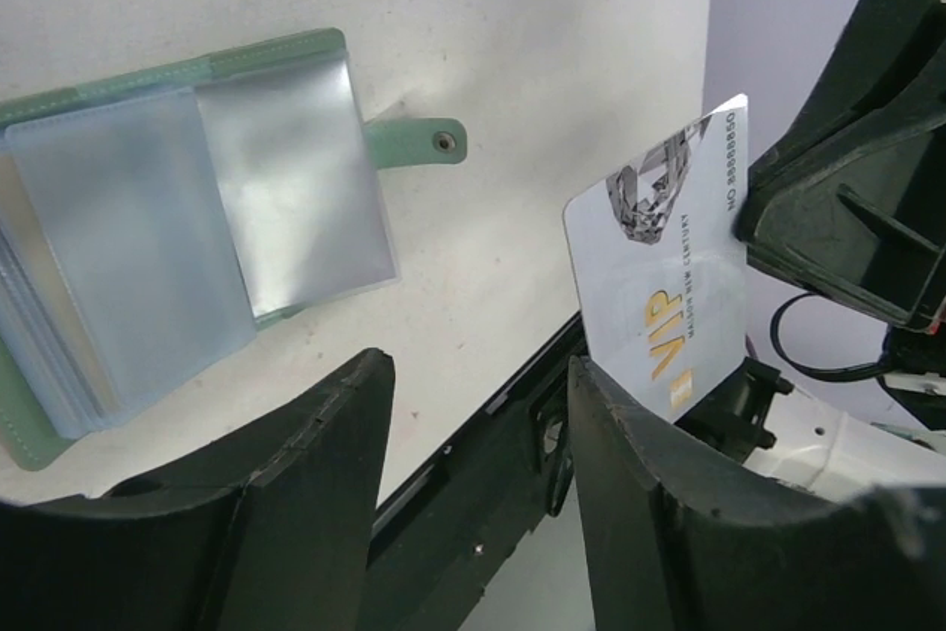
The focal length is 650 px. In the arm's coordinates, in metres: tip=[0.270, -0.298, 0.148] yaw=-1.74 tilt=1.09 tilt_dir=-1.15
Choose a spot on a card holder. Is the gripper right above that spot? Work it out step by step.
Card holder: pixel (408, 142)
Where the gripper would land: (149, 263)
Gap right in the picture ≈ 0.133 m
Gap up in the picture ≈ 0.025 m
Picture right, in the arm's axes = (cos(yaw), sin(yaw)) = (cos(-1.74), sin(-1.74)) = (-0.168, -0.986)
Picture up, in the arm's axes = (-sin(yaw), cos(yaw)) = (0.986, -0.168)
Move = gap right × picture right + gap up × picture up = 0.133 × (-0.168, -0.986) + 0.025 × (0.986, -0.168) = (0.002, -0.135) m
Target = tip + move = (0.270, -0.298) + (0.002, -0.135) = (0.272, -0.433) m
Length of the move = √(0.002² + (-0.135)²) = 0.135 m
Lined up (within 0.02 m)? 0.135 ≥ 0.02, so no
